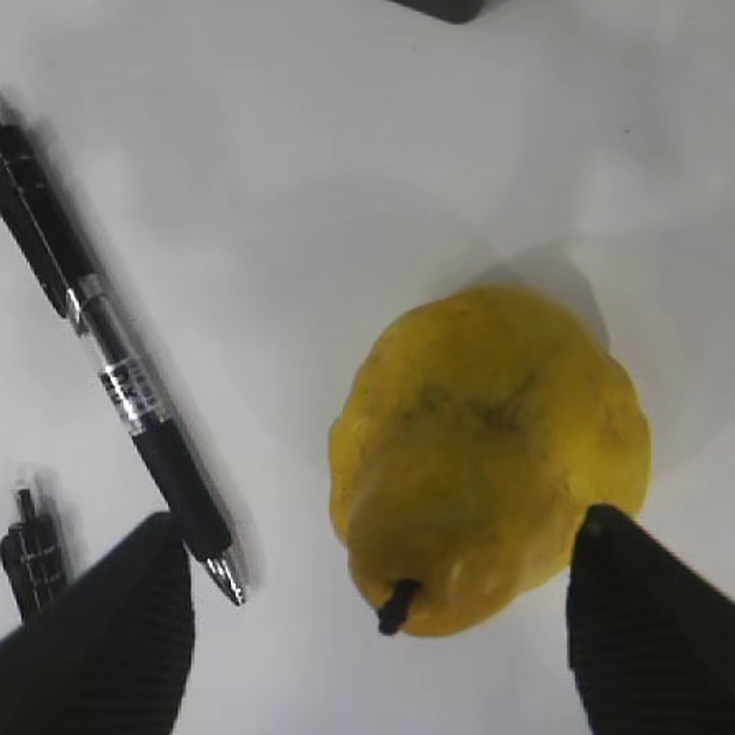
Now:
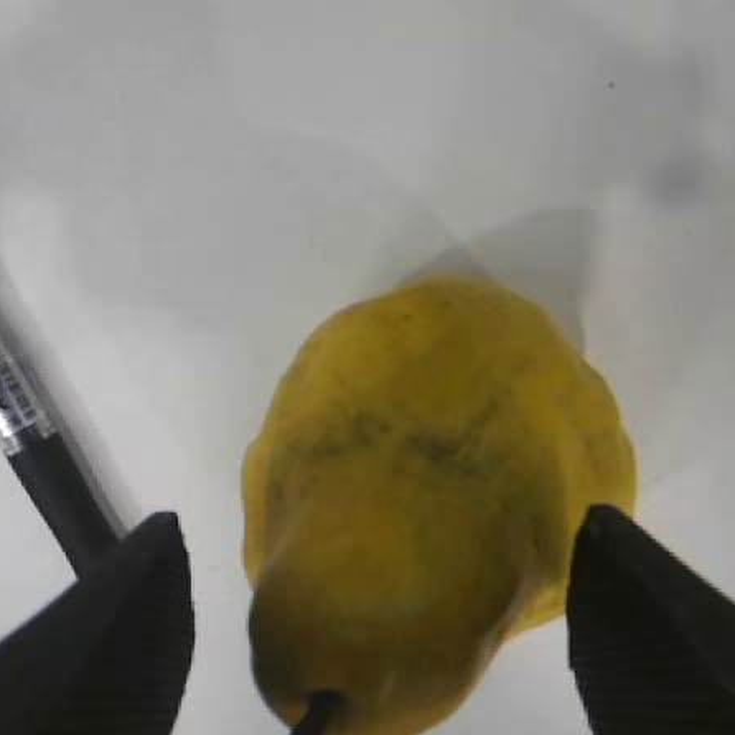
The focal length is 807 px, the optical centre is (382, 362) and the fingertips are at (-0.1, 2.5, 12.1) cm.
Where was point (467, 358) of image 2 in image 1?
[511, 343]
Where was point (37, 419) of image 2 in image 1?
[156, 406]
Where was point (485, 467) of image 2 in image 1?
[525, 424]
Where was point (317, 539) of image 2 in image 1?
[398, 474]
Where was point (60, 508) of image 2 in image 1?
[173, 483]
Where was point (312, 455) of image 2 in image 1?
[390, 418]
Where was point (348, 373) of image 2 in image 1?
[416, 356]
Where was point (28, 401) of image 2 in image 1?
[151, 390]
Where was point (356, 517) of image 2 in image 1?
[427, 457]
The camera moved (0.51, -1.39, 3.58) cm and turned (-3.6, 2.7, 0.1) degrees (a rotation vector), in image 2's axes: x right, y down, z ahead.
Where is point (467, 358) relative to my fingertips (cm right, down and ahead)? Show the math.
In image 1: (511, 343)
Lens distortion: small
Corrected for the turn = (511, 343) rotated by (3.6, -2.7, -0.1) degrees = (473, 292)
Shift in y = 292 - 358 = -66 px
Pixels from centre = 292 - 362 = -70 px
Depth = (focal length * move down - pixels from centre * move ahead) / shift = (807 * (-1.39) - (-70) * 3.58) / (-66) = (-1121.73 - (-250.6)) / (-66) = -871.13 / (-66) = 13.2 cm
Right of the camera = (x - centre x) * depth / focal length = (467 - 382) * 13.2 / 807 = 1.4 cm
Down from the camera = (y - centre y) * depth / focal length = (358 - 362) * 13.2 / 807 = -0.1 cm
From the fingertips = (right, down, depth) - fingertips = (1.4, -0.1, 13.2) - (-0.1, 2.5, 12.1) = (1.5, -2.6, 1.1) cm
If I closed now, would that point be between the fingertips? no
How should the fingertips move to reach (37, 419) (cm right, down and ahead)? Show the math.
In image 1: (156, 406)
Lens distortion: small
Corrected for the turn = (156, 406) rotated by (3.6, -2.7, -0.1) degrees = (115, 356)
Shift in x = 115 - 37 = 78 px
Pixels from centre = 115 - 382 = -267 px
Depth = (focal length * move right - pixels from centre * move ahead) / shift = (807 * 0.51 - (-267) * 3.58) / 78 = (411.57 - (-955.86)) / 78 = 1367.43 / 78 = 17.5 cm
Right of the camera = (x - centre x) * depth / focal length = (37 - 382) * 17.5 / 807 = -7.5 cm
Down from the camera = (y - centre y) * depth / focal length = (419 - 362) * 17.5 / 807 = 1.2 cm
From the fingertips = (right, down, depth) - fingertips = (-7.5, 1.2, 17.5) - (-0.1, 2.5, 12.1) = (-7.4, -1.3, 5.4) cm
If I closed now, would that point be between the fingertips? no
